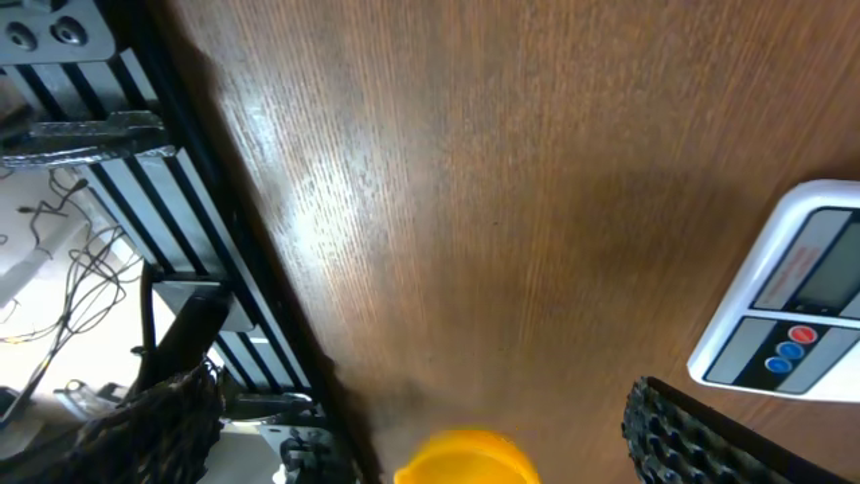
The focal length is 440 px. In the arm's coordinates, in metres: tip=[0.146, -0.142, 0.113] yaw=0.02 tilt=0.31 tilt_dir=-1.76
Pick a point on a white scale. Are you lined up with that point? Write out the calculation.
White scale: at (777, 348)
Where the gripper would land: (450, 119)
Gap right in the image ≈ 0.189 m
Gap up in the image ≈ -0.116 m
Image right, in the arm's axes = (cos(yaw), sin(yaw)) = (cos(0.02), sin(0.02)) = (1.000, 0.020)
Image up, in the arm's axes = (-sin(yaw), cos(yaw)) = (-0.020, 1.000)
Move = gap right × image right + gap up × image up = 0.189 × (1.000, 0.020) + (-0.116) × (-0.020, 1.000) = (0.191, -0.112) m
Goal = tip + move = (0.146, -0.142) + (0.191, -0.112) = (0.337, -0.254) m
Length of the move = √(0.191² + (-0.112)²) = 0.221 m
Lined up (within 0.02 m)? 0.221 ≥ 0.02, so no
